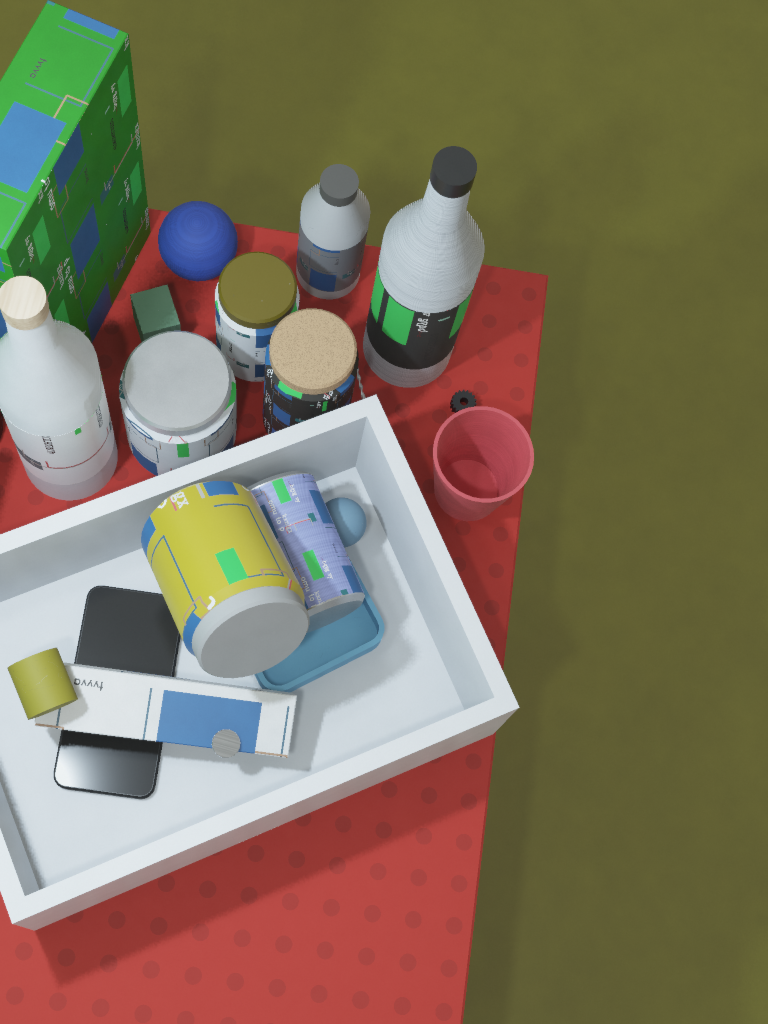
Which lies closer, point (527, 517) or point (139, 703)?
point (139, 703)

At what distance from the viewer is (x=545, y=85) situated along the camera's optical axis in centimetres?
216.3

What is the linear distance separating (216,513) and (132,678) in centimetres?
15.4

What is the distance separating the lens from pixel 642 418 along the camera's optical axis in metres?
2.023

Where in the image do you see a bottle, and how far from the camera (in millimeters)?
(53,396), 1050 millimeters

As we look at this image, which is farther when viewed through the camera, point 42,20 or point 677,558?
point 677,558

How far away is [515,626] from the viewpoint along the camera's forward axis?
192.2cm

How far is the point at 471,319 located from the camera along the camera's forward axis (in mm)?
1322

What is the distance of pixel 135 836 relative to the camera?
3.815 feet

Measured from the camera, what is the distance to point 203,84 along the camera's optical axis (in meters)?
2.113

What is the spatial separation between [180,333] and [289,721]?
306 millimetres

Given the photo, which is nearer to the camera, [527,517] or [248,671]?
[248,671]

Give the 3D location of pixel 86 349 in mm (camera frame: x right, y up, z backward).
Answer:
(-208, 113, -1067)

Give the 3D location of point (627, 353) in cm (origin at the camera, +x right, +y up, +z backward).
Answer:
(32.7, 21.3, -205.0)

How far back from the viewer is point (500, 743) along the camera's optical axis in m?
1.876

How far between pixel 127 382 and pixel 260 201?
0.970 metres

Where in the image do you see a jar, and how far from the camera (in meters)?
(252, 309), 1.175 meters

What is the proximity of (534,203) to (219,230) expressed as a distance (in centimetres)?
93.4

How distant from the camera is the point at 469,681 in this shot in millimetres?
1160
